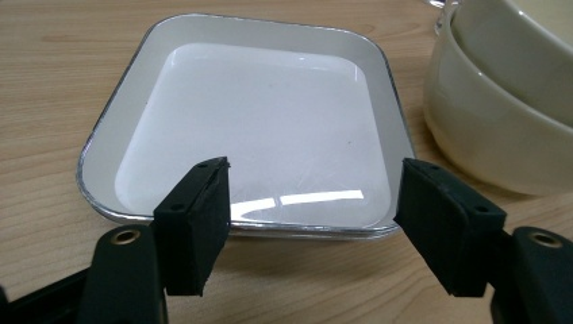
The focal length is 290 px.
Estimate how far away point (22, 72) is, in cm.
18.1
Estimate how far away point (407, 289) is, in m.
0.132
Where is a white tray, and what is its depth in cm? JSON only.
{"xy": [268, 93], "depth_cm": 18.6}
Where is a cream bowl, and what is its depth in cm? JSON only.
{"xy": [500, 139], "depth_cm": 12.9}
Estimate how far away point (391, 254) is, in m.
0.141
